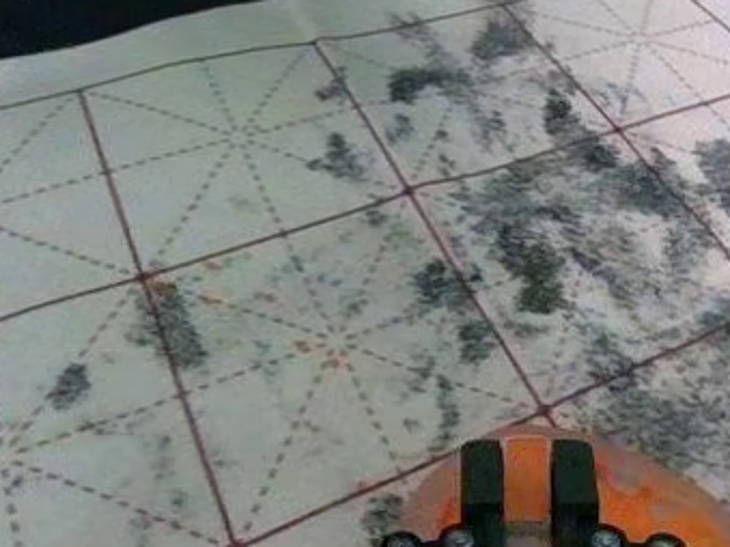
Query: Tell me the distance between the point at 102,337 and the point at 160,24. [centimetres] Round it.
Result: 17
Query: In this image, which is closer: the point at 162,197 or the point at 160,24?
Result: point at 162,197
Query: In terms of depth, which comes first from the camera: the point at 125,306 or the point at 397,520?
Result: point at 397,520
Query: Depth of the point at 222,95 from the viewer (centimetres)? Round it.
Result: 36
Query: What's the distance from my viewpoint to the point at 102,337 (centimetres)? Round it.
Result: 29
